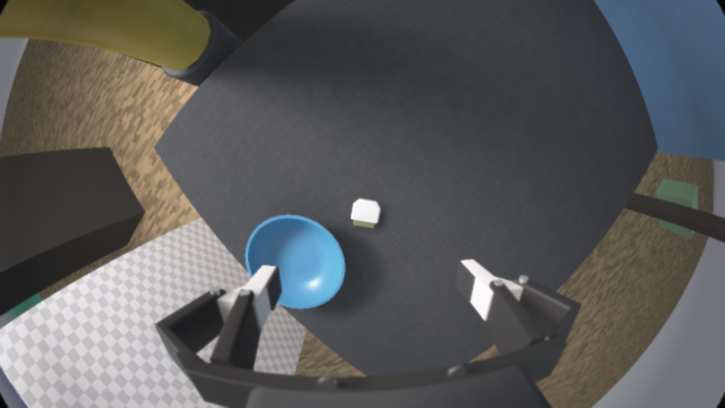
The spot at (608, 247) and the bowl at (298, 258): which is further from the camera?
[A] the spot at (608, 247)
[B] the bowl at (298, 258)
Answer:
[A]
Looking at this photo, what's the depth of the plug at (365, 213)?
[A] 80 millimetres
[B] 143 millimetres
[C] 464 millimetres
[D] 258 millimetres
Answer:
[D]
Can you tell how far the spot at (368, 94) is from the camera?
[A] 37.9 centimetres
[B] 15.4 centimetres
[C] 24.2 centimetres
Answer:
[C]
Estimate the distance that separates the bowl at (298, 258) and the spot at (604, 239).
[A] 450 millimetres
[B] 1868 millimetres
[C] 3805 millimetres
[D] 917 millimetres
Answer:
[B]
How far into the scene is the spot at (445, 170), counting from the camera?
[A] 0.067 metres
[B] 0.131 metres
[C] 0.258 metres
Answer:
[C]
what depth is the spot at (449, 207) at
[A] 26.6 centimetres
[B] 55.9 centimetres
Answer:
[A]
